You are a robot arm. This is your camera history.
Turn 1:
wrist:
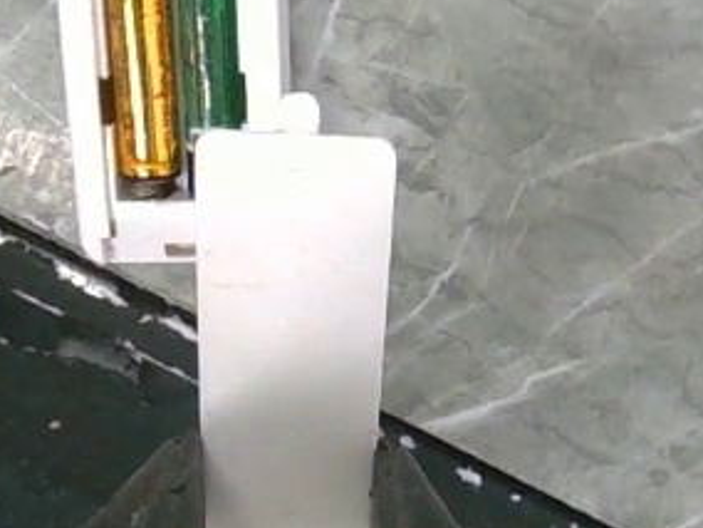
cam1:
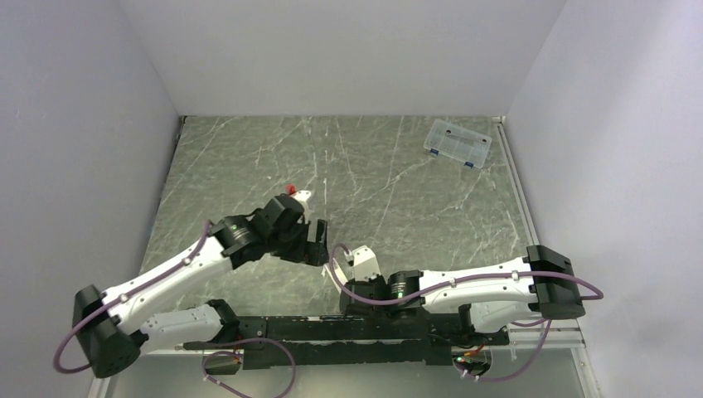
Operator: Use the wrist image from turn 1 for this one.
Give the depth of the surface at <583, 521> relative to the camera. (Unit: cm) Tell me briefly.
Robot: Somewhere near 21.5 centimeters.
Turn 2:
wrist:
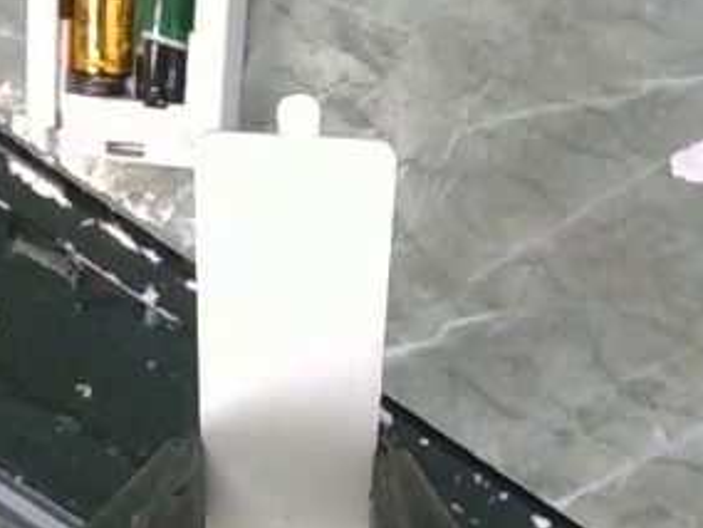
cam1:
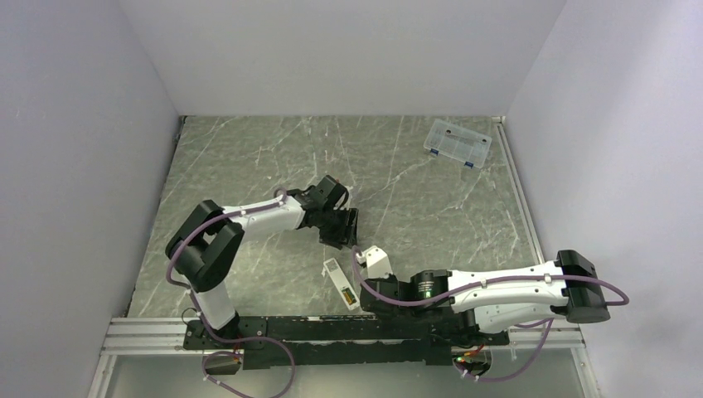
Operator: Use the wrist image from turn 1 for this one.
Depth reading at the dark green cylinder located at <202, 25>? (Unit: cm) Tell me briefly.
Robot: Roughly 17.2 centimeters from the viewpoint.
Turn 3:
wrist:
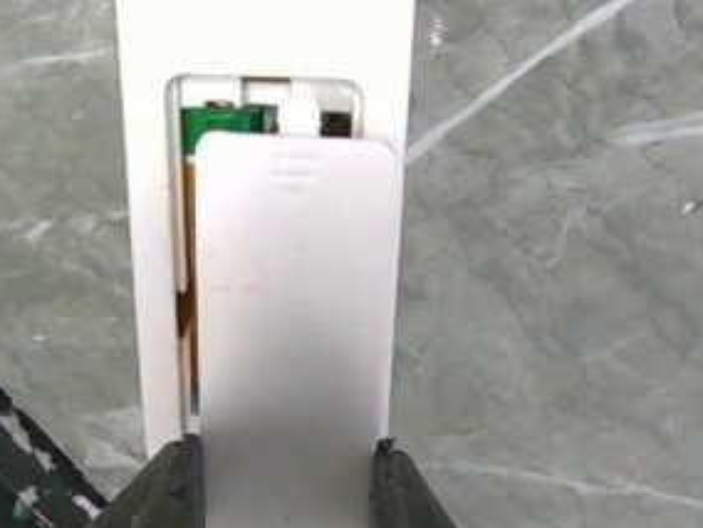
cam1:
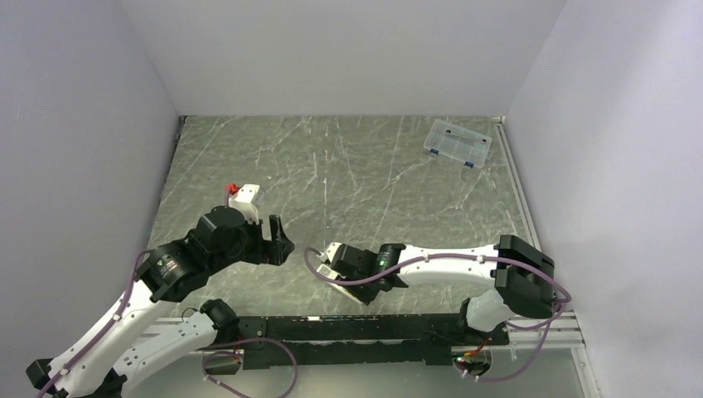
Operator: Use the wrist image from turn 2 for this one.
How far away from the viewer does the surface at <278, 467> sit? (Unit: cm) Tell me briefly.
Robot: 14.4 centimeters from the camera.
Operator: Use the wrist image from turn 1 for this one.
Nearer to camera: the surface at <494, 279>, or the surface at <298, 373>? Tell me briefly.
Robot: The surface at <298, 373>, it seems.
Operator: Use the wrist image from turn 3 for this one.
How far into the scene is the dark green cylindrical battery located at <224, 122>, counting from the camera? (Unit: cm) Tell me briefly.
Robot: I'd say 13.2 centimeters.
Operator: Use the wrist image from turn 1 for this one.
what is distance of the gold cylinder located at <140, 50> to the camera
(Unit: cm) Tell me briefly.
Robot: About 17.3 centimeters.
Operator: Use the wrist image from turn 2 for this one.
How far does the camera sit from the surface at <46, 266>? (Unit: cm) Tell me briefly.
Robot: Maybe 21.7 centimeters.
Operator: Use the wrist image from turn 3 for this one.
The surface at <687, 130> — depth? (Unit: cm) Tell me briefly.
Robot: I'd estimate 15.5 centimeters.
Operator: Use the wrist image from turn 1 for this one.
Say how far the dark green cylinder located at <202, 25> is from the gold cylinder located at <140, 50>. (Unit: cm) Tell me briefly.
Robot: It's about 1.1 centimeters.
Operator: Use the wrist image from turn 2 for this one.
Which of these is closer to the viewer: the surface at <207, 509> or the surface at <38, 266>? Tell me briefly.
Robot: The surface at <207, 509> is closer to the camera.
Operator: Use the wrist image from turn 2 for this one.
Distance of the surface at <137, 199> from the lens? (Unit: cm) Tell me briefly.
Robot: Around 21.3 centimeters.
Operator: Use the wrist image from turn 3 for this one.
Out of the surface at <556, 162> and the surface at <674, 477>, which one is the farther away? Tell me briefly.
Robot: The surface at <674, 477> lies farther out.
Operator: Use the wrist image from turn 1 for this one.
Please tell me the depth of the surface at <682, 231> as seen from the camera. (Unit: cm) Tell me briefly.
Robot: I'd estimate 19.9 centimeters.
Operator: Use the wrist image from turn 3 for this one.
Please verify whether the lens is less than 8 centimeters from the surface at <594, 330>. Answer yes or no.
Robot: No.
